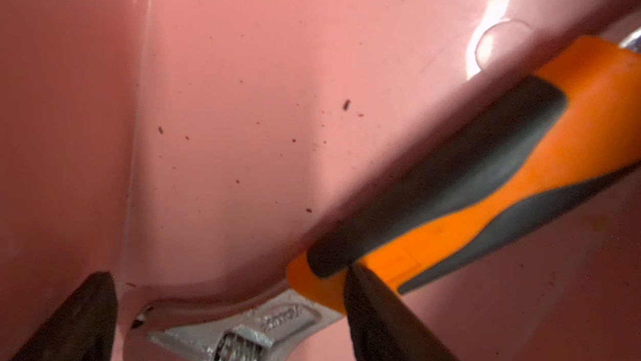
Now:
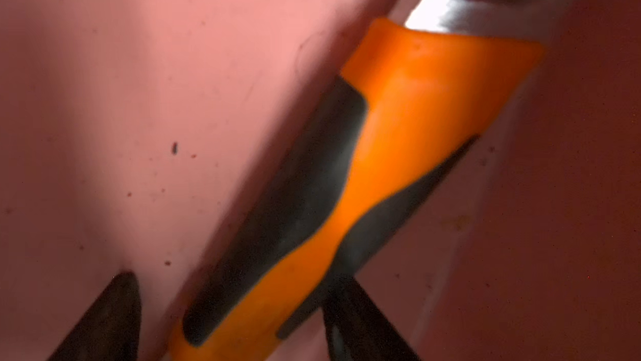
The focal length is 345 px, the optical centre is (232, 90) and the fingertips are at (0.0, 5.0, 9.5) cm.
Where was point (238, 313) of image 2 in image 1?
[373, 258]
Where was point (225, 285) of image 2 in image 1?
[367, 231]
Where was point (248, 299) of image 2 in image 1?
[387, 248]
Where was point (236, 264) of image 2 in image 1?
[385, 215]
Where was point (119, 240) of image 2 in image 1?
[273, 179]
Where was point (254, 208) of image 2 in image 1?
[410, 172]
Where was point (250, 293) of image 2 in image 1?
[391, 243]
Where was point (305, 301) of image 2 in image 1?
[439, 263]
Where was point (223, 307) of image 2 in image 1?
[360, 249]
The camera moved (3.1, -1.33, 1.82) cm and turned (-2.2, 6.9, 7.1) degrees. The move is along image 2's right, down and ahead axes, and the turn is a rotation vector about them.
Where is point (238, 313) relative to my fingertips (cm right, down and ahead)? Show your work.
Same point in image 1: (373, 258)
Lens distortion: small
With the camera's turn undone = (373, 258) rotated by (2.2, -6.9, -7.1) degrees = (342, 220)
Parallax in x = 342 − 238 = 104 px
Pixels from centre = 342 − 232 = 110 px
Depth = (focal length × move right − pixels from centre × move ahead) ÷ parallax = (345 × 3.1 − 110 × 1.82) ÷ 104 = (1069.5 − 200.2) ÷ 104 = 869.3 ÷ 104 = 8.4 cm
Right of the camera ≈ 0.2 cm
Down from the camera ≈ 5.0 cm
From the fingertips = (right, down, depth) − fingertips = (0.2, 5.0, 8.4) − (0.0, 5.0, 9.5) = (0.2, 0.0, -1.1) cm
Would the fingertips close on that exact spot? yes
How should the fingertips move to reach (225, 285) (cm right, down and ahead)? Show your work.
Same point in image 1: (367, 231)
Lens distortion: small
With the camera's turn undone = (367, 231) rotated by (2.2, -6.9, -7.1) degrees = (334, 196)
Parallax in x = 334 − 225 = 109 px
Pixels from centre = 334 − 232 = 102 px
Depth = (focal length × move right − pixels from centre × move ahead) ÷ parallax = (345 × 3.1 − 102 × 1.82) ÷ 109 = (1069.5 − 185.64) ÷ 109 = 883.86 ÷ 109 = 8.1 cm
Right of the camera ≈ -0.2 cm
Down from the camera ≈ 4.3 cm
From the fingertips = (right, down, depth) − fingertips = (-0.2, 4.3, 8.1) − (0.0, 5.0, 9.5) = (-0.2, -0.7, -1.4) cm
Would the fingertips close on that exact spot? maybe
